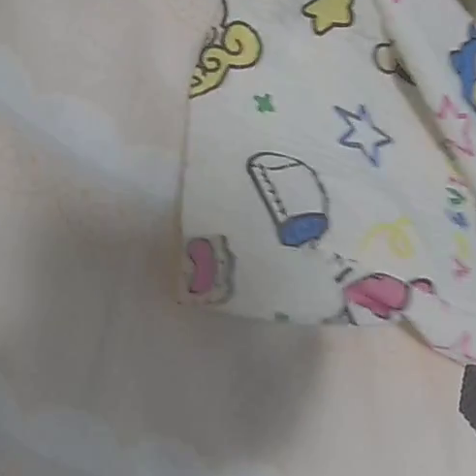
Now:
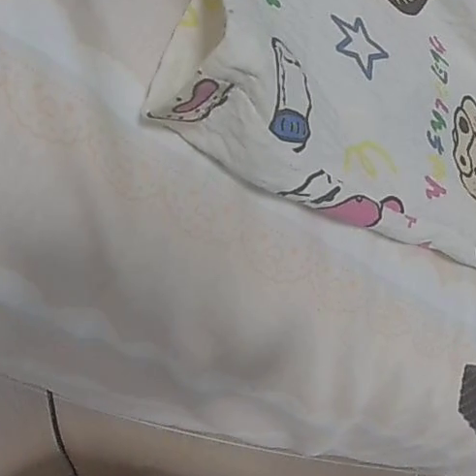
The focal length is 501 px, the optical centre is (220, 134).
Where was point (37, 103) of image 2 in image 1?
out of view
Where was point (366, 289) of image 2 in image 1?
out of view
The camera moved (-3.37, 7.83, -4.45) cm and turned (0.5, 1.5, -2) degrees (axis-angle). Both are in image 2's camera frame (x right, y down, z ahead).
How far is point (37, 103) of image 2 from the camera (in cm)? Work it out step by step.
Match in image 1: out of view, so can't triangulate
Estimated depth ≈ 13.8 cm
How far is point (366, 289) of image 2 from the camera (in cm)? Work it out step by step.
Match in image 1: out of view, so can't triangulate
Estimated depth ≈ 17.7 cm
